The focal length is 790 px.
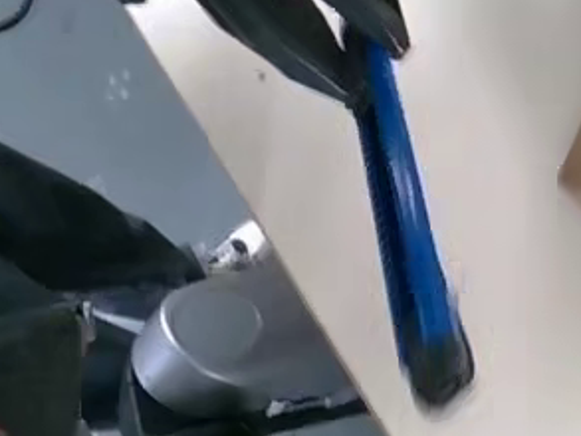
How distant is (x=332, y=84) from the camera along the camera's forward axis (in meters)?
0.180

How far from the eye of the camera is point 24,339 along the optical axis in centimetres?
8.4

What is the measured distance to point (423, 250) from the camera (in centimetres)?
16.4

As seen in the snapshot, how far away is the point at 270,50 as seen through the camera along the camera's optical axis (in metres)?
0.185

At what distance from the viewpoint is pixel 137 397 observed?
481mm

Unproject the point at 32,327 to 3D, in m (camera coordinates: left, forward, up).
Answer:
(0.028, 0.087, -0.012)

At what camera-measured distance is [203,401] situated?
0.474 metres

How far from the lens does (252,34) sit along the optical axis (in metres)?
0.185

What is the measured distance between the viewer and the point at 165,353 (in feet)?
1.548

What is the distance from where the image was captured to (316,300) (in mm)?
315
